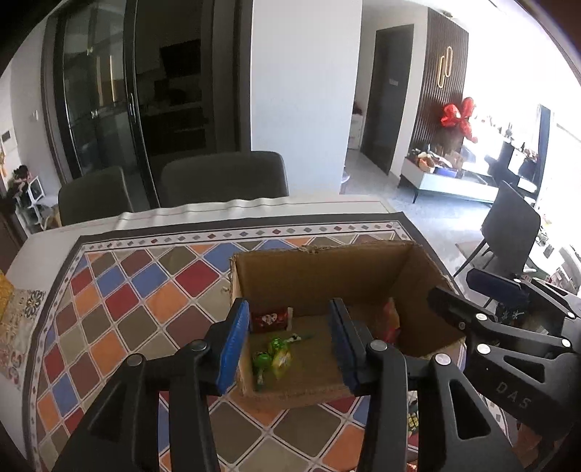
Input: is the point at column 368, row 228 closer than 80 cm to the camera
A: Yes B: No
Output: A
Input: Next, the distance between the point at column 368, row 228 and the point at column 279, row 281.
A: 51 cm B: 22 cm C: 34 cm
Output: C
Input: What's the difference between how far the point at column 458, row 271 is and how far the point at column 267, row 242 is from the camera?
A: 84 cm B: 333 cm C: 167 cm
Output: A
Input: Checking: how far is the point at column 389, row 220 from my camera right now?
A: 116 cm B: 56 cm C: 244 cm D: 512 cm
Output: B
Input: is the camera less than 50 cm away from the point at column 260, row 140
A: Yes B: No
Output: B
